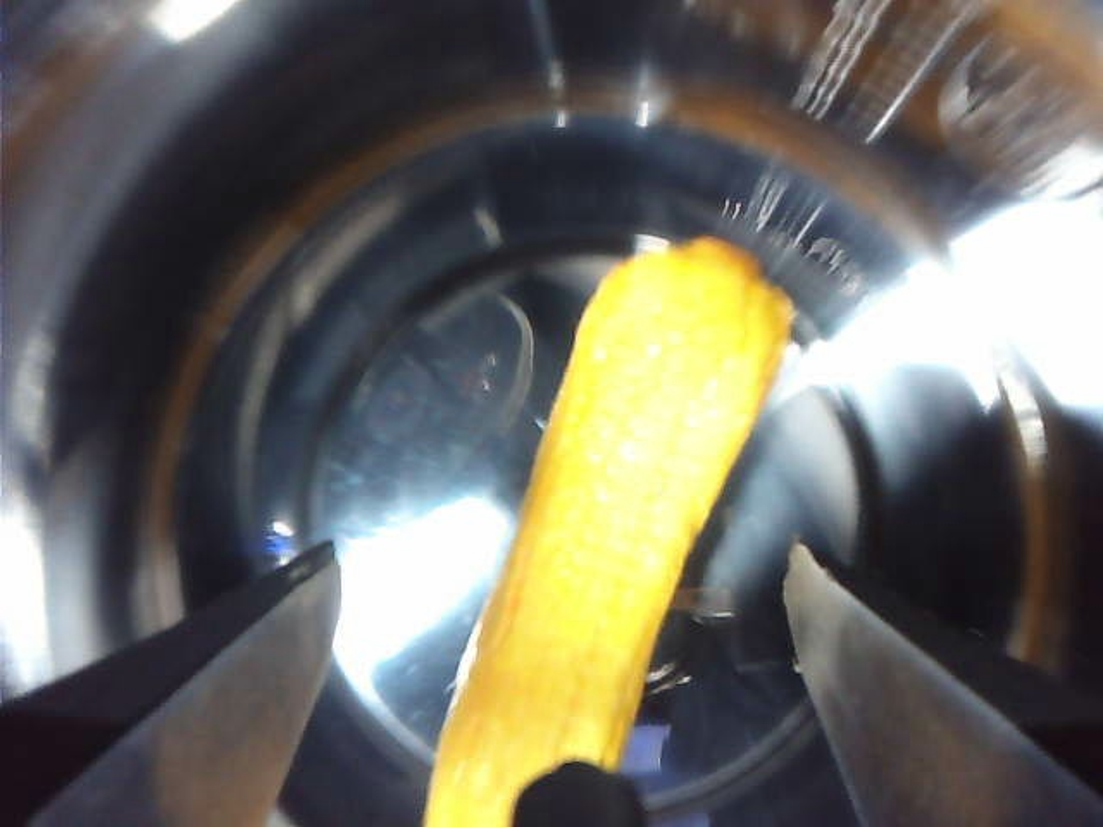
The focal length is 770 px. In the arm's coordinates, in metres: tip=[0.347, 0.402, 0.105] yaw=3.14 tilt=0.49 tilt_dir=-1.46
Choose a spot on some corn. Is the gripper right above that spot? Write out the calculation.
Corn: at (631, 517)
Where the gripper would land: (564, 560)
Offset right in the picture ≈ 0.012 m
Offset up in the picture ≈ 0.007 m
Picture right, in the arm's axes = (cos(yaw), sin(yaw)) = (cos(3.14), sin(3.14)) = (-1.000, 0.002)
Picture up, in the arm's axes = (-sin(yaw), cos(yaw)) = (-0.002, -1.000)
Move = offset right · picture right + offset up · picture up = 0.012 · (-1.000, 0.002) + 0.007 · (-0.002, -1.000) = (-0.012, -0.007) m
Target = tip + move = (0.347, 0.402) + (-0.012, -0.007) = (0.335, 0.395) m
Distance to move = √((-0.012)² + (-0.007)²) = 0.014 m
Lined up (within 0.02 m)? 0.014 < 0.02, so yes
